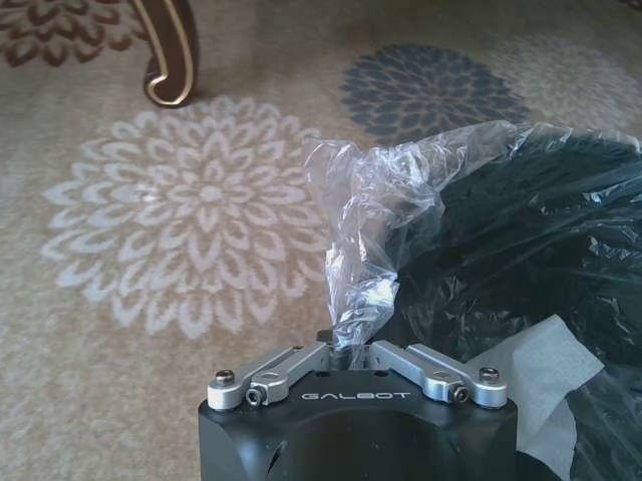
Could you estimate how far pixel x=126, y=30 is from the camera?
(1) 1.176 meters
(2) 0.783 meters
(2)

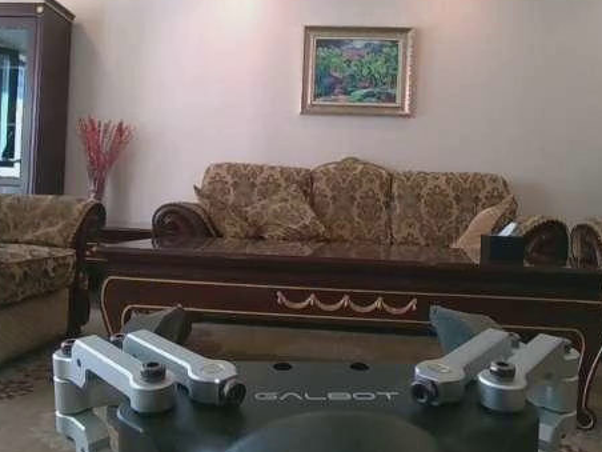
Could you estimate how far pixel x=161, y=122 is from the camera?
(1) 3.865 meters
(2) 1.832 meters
(1)

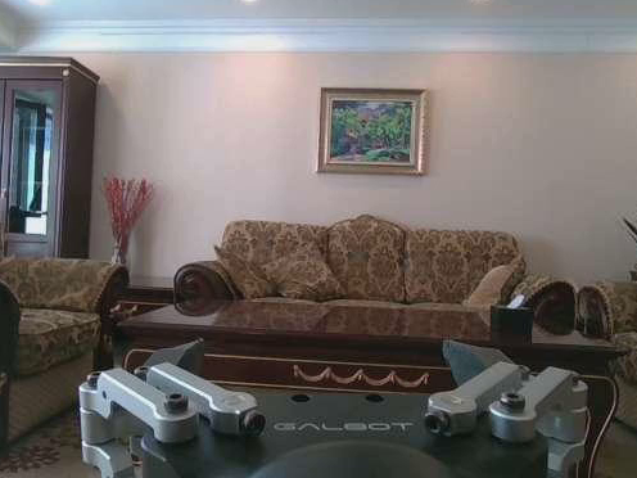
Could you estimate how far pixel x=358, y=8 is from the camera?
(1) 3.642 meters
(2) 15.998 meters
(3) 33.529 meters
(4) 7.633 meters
(1)

